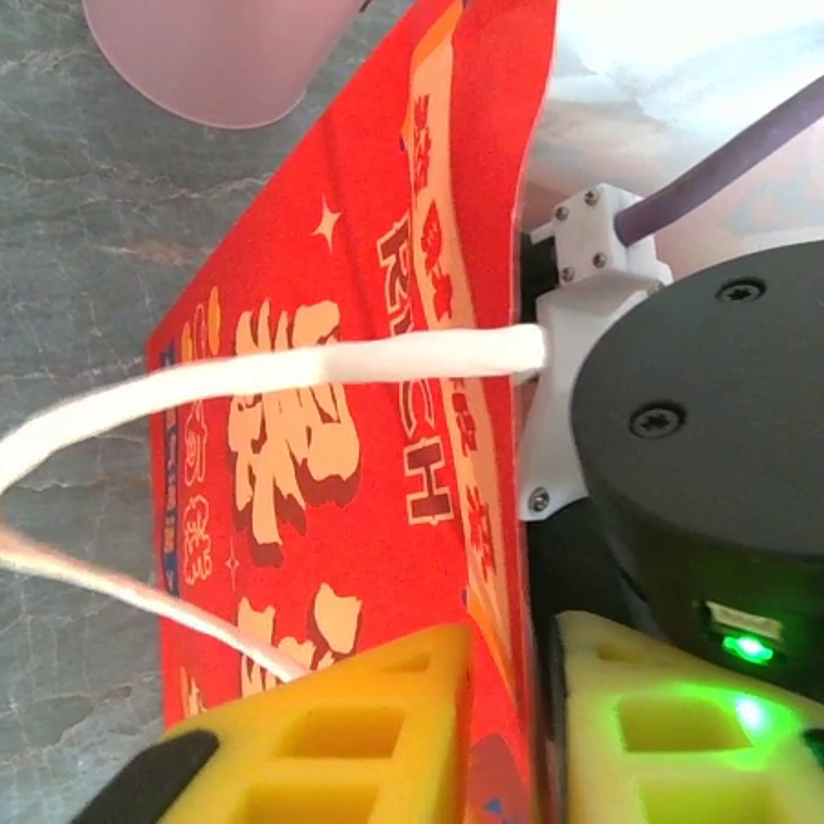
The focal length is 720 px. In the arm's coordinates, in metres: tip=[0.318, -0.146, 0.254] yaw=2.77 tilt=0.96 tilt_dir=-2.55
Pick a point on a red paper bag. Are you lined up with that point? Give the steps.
Red paper bag: at (339, 520)
Spot straight below the gripper: (516, 652)
Gap right in the picture: about 0.003 m
Gap up in the picture: about 0.023 m
Picture right, in the arm's axes = (cos(yaw), sin(yaw)) = (cos(2.77), sin(2.77)) = (-0.932, 0.363)
Picture up, in the arm's axes = (-sin(yaw), cos(yaw)) = (-0.363, -0.932)
Move = gap right * picture right + gap up * picture up = 0.003 * (-0.932, 0.363) + 0.023 * (-0.363, -0.932) = (-0.011, -0.020) m
Target = tip + move = (0.318, -0.146) + (-0.011, -0.020) = (0.307, -0.166) m
Distance to move = sqrt((-0.011)^2 + (-0.020)^2) = 0.023 m
Lined up (within 0.02 m)? 0.023 >= 0.02, so no
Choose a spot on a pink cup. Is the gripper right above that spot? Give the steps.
Pink cup: at (220, 32)
Spot straight below the gripper: (516, 652)
Gap right in the picture: about -0.008 m
Gap up in the picture: about 0.225 m
Picture right, in the arm's axes = (cos(yaw), sin(yaw)) = (cos(2.77), sin(2.77)) = (-0.932, 0.363)
Picture up, in the arm's axes = (-sin(yaw), cos(yaw)) = (-0.363, -0.932)
Move = gap right * picture right + gap up * picture up = -0.008 * (-0.932, 0.363) + 0.225 * (-0.363, -0.932) = (-0.074, -0.213) m
Target = tip + move = (0.318, -0.146) + (-0.074, -0.213) = (0.244, -0.359) m
Distance to move = sqrt((-0.074)^2 + (-0.213)^2) = 0.225 m
Lined up (within 0.02 m)? 0.225 >= 0.02, so no
